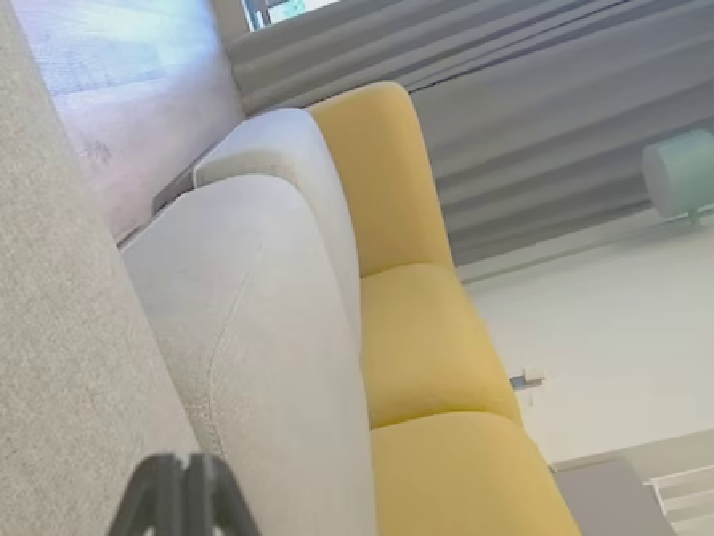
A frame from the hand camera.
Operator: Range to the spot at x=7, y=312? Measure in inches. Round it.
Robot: 9 inches.
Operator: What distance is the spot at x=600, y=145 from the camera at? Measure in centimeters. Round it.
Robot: 384 centimeters.
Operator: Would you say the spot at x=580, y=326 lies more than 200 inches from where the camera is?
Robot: No.
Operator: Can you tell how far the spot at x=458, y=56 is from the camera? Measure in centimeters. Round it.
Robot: 371 centimeters.
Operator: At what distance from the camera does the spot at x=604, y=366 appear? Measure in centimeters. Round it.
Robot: 252 centimeters.
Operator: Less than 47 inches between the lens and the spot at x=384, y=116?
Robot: No.
